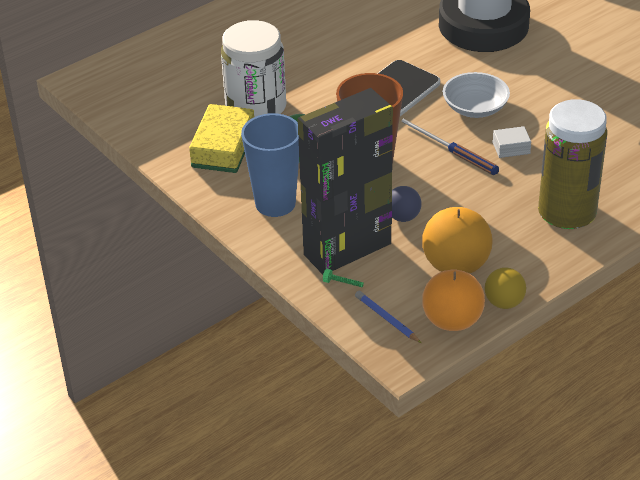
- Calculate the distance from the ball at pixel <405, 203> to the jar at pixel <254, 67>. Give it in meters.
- ~0.26 metres
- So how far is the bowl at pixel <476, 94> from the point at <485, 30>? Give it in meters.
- ~0.10 metres
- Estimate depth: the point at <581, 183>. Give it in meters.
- ~1.59 metres
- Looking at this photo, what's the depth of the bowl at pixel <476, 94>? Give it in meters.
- ~1.82 metres
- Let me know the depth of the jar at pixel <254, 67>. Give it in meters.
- ~1.74 metres
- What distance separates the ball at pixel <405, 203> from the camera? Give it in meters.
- ~1.63 metres
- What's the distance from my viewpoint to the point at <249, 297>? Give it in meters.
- ~2.49 metres
